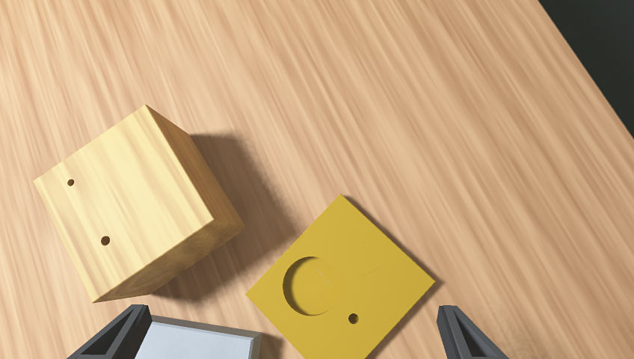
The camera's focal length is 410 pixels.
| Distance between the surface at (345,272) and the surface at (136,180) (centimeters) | 13.6 cm |
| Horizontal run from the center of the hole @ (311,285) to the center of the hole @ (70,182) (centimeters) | 14.7 cm |
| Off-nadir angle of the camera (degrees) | 13° |
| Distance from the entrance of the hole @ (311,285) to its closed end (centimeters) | 0.7 cm |
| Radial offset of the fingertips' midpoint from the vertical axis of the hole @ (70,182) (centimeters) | 16.1 cm |
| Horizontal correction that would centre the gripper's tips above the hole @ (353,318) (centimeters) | 2.3 cm |
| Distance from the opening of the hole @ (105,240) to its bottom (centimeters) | 0.5 cm |
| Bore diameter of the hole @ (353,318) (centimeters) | 0.6 cm |
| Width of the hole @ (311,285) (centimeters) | 3.7 cm |
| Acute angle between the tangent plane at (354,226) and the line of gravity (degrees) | 90° |
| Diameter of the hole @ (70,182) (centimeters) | 0.4 cm |
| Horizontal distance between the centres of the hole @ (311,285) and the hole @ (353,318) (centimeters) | 3.3 cm |
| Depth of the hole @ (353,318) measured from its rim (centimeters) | 0.7 cm |
